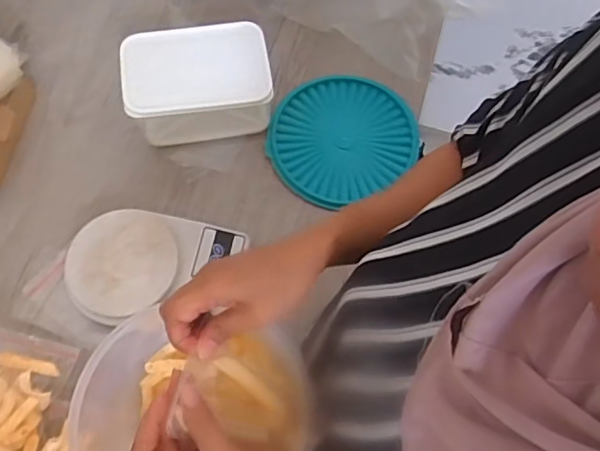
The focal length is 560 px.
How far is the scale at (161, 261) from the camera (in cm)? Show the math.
Edge pixels: (87, 317), (230, 229)
True size ≈ 21.1 cm
Size in the image = √((230 − 87)² + (317 − 229)²) = 168 px
Distance = focal length × true size / size in the image = 560 × 21.1 / 168 = 70.3 cm
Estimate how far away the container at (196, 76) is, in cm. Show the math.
Edge pixels: (120, 83), (273, 83)
True size ≈ 20.9 cm
Size in the image = 273 − 120 = 153 px
Distance = focal length × true size / size in the image = 560 × 20.9 / 153 = 76.5 cm
